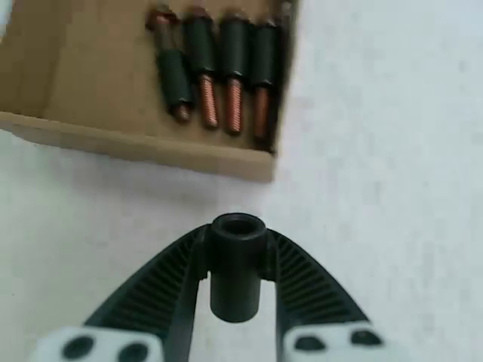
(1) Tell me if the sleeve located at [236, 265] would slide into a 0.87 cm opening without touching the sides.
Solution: no
